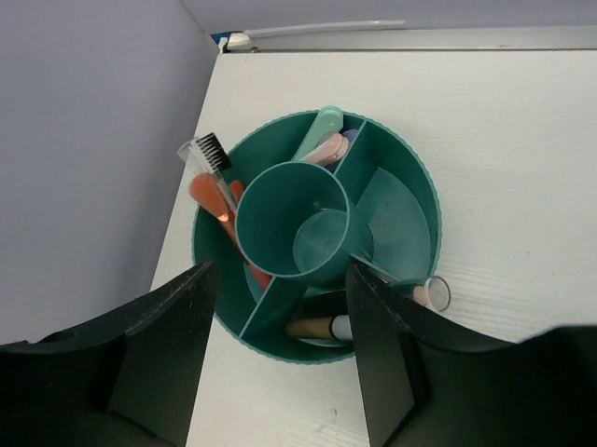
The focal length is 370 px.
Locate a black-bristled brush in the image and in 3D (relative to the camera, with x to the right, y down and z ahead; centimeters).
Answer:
(213, 154), at (-5.0, -4.6, 22.3)

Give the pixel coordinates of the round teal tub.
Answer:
(410, 177)

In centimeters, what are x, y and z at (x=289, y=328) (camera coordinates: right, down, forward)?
(-0.3, 6.3, 23.0)

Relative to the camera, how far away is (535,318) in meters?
0.243

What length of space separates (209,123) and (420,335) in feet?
1.127

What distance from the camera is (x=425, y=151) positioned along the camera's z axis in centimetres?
29.4

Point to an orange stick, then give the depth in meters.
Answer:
[210,197], 0.222 meters

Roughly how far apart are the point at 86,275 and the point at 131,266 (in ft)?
0.157

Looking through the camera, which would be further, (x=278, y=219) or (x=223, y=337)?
(x=223, y=337)

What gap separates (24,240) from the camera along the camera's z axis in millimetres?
272

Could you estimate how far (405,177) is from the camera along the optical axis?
0.810 ft

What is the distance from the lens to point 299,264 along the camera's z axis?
276mm

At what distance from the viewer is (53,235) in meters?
0.292

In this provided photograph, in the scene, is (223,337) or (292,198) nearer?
(292,198)

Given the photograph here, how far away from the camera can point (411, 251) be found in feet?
0.840

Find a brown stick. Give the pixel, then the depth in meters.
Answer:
(317, 327), 0.211 meters

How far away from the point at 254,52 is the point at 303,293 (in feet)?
0.958

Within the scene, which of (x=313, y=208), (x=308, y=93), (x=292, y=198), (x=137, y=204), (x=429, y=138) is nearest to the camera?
(x=292, y=198)

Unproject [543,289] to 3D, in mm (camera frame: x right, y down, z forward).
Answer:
(169, 41, 246)

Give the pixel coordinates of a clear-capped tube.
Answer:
(432, 293)

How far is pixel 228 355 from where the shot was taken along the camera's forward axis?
0.309 meters

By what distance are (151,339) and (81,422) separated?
0.078 ft
